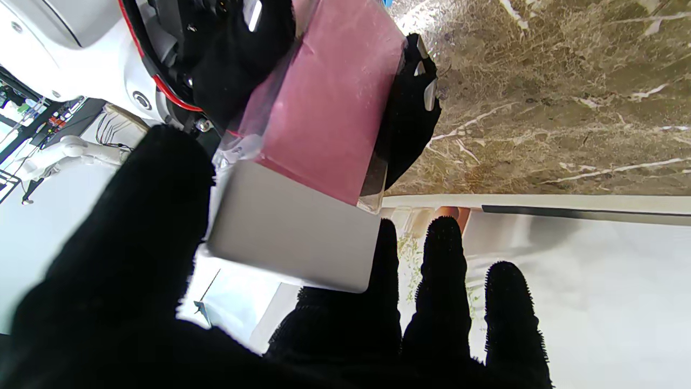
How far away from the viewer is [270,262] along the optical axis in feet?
0.314

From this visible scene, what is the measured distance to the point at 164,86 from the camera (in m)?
0.170

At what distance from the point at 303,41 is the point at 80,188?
402.1 cm

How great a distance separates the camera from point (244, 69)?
0.375 ft

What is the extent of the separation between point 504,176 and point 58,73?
569 mm

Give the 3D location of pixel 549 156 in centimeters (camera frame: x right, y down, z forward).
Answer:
(29.5, -6.2, 43.4)

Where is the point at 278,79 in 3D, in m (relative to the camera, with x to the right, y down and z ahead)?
(-0.026, -0.044, 0.109)

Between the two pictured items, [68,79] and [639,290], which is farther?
[639,290]

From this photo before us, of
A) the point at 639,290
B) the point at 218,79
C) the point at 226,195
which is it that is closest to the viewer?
the point at 226,195

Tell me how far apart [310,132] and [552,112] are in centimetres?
37.4

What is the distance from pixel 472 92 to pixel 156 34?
35.5 cm

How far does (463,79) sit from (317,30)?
12.46 inches

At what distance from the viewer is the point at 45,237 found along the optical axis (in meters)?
2.950

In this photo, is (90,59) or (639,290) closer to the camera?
(90,59)

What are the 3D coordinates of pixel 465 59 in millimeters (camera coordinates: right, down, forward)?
(137, -165, 348)

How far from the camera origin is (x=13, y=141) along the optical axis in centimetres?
272.7

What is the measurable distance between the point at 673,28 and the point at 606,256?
0.388m

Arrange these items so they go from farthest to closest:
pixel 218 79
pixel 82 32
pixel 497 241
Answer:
pixel 497 241
pixel 82 32
pixel 218 79

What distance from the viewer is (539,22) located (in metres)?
0.279

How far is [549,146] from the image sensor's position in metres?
0.413

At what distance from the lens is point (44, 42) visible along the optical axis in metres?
0.160

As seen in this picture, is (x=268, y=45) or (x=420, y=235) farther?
(x=420, y=235)

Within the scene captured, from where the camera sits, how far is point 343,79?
12.2 centimetres
